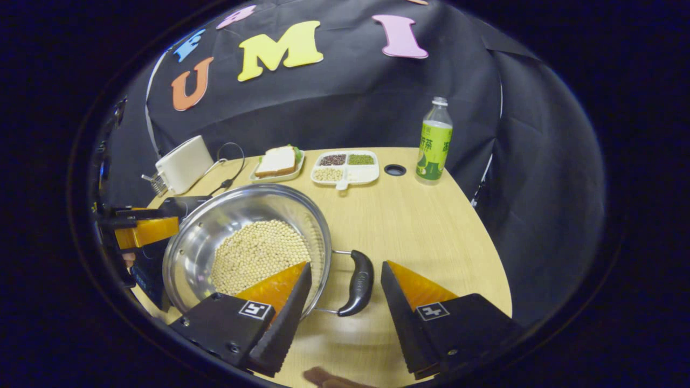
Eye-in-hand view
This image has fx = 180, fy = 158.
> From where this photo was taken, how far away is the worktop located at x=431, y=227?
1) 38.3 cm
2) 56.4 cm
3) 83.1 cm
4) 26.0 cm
4)
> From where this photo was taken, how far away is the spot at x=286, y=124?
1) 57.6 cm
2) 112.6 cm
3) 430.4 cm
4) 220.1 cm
1)
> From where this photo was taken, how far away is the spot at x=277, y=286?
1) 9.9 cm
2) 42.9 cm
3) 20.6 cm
1)
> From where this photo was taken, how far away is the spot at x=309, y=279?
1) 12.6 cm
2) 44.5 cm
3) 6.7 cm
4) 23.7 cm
1)
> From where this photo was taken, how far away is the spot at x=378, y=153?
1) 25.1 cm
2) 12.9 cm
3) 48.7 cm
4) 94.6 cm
3)
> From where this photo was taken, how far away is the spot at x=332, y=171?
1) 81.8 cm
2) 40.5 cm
2)
